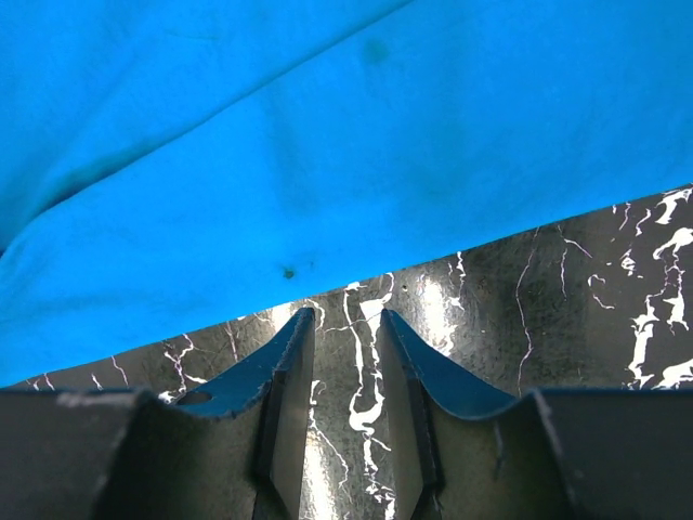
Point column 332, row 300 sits 242 mm from the camera.
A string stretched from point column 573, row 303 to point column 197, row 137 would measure 214 mm.
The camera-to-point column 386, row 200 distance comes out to 214 mm.
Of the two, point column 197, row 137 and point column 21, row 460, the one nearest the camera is point column 21, row 460.
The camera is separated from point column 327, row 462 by 285 mm.
